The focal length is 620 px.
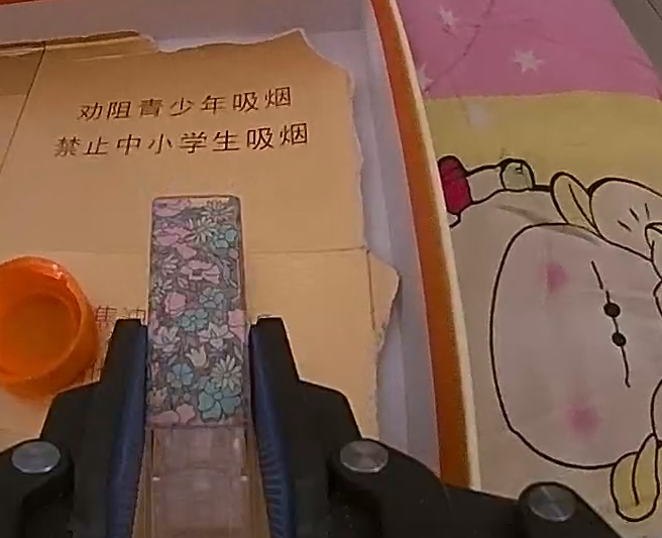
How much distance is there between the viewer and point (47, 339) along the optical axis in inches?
5.05

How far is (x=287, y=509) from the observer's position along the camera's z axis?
0.08 metres

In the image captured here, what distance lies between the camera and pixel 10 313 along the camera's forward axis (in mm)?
129

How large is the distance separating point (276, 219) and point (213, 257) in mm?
31

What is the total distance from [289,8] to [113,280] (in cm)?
10.2

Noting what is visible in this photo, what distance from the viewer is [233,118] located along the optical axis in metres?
0.17

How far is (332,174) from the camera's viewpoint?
0.16 meters

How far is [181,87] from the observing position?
17.6cm

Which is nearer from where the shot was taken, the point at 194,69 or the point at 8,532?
the point at 8,532

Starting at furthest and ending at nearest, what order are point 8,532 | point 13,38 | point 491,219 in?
point 13,38 → point 491,219 → point 8,532

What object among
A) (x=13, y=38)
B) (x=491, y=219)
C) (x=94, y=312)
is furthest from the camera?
(x=13, y=38)

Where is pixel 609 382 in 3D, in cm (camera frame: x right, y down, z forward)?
(6.8, 2.9, 13.8)

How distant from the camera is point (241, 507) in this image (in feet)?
0.35

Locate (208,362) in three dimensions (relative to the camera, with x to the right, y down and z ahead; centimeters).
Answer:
(-2.3, 1.8, 11.5)

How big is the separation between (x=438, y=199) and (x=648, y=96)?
120 mm

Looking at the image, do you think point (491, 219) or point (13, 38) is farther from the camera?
point (13, 38)

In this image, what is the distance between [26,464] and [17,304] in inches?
2.69

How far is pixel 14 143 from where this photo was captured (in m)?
0.16

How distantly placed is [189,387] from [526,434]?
2.94 inches

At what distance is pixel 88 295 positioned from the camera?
138 mm

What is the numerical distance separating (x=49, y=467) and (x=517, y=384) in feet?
0.34

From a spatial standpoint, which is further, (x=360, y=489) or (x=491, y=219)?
(x=491, y=219)

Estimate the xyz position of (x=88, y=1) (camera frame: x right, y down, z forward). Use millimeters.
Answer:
(-76, -86, 174)
